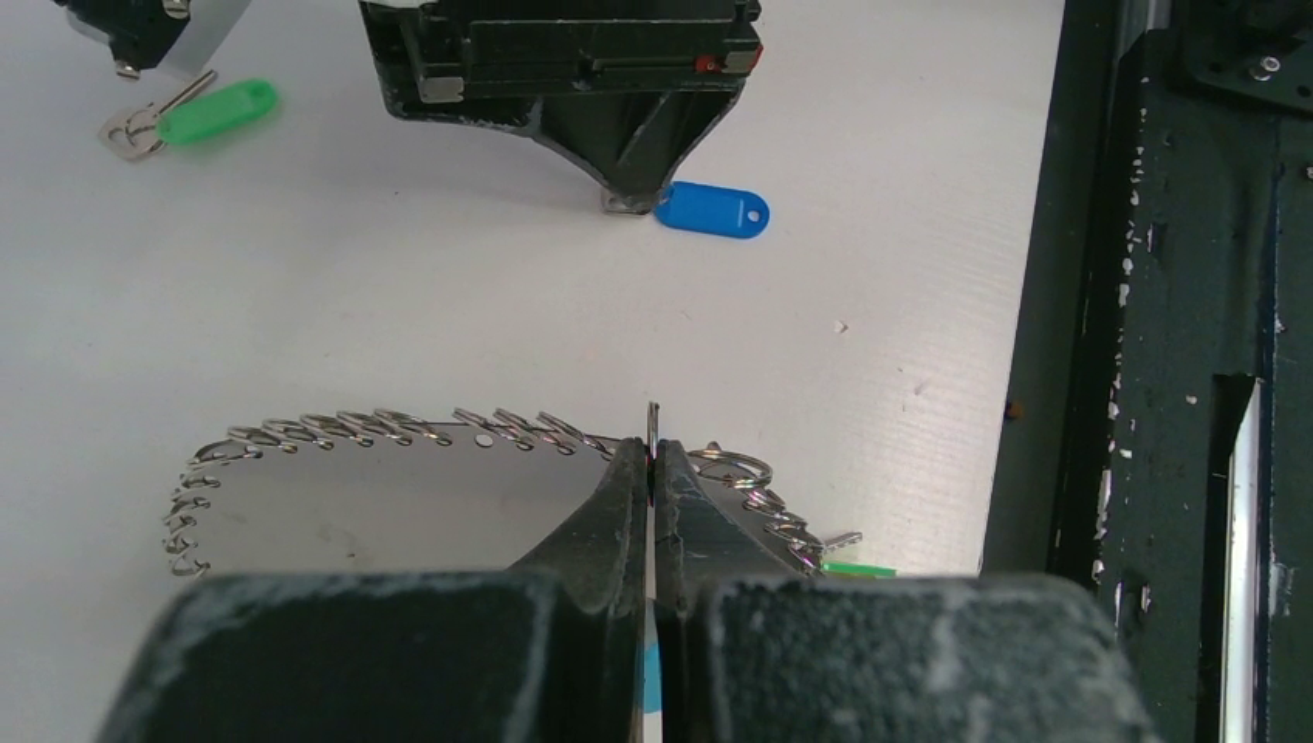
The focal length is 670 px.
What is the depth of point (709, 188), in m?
0.280
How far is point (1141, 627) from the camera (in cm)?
23.8
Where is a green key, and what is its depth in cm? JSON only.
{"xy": [243, 101], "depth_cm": 27.9}
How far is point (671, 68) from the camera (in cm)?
17.8
